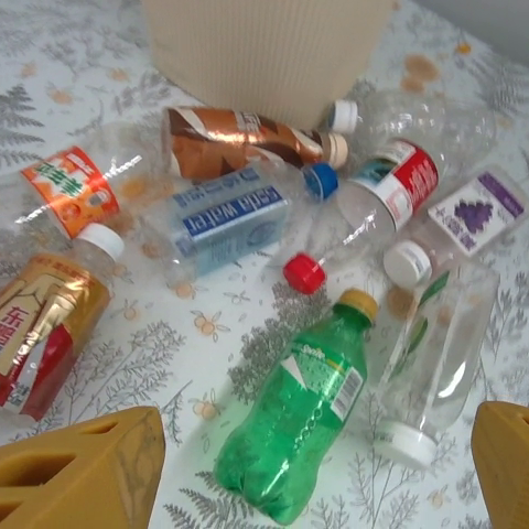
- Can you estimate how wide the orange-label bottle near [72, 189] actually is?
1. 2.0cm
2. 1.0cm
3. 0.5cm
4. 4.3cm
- 4
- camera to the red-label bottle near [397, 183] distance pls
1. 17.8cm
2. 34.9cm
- 2
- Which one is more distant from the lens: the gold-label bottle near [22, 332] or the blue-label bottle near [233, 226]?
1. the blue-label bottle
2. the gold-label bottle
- 1
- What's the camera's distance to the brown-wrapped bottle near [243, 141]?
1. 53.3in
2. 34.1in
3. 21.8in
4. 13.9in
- 4
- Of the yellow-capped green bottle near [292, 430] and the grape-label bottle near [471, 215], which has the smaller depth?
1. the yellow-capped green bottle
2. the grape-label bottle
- 1
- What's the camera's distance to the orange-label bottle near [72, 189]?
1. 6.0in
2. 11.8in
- 2
